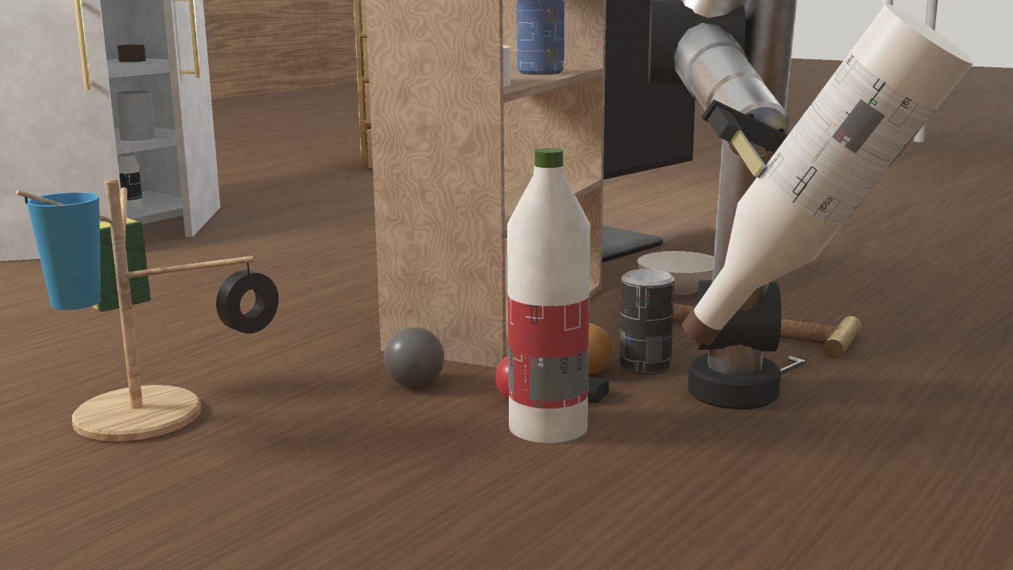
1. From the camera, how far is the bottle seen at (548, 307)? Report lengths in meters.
1.14 metres.
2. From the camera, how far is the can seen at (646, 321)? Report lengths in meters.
1.35 metres.
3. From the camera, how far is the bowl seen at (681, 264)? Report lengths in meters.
1.78 metres.
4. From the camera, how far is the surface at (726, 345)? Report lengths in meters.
1.27 metres.
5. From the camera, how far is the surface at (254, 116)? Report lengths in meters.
3.78 metres.
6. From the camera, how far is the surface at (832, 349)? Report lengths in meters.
1.42 metres.
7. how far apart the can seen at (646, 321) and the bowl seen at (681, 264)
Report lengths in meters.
0.44 metres.
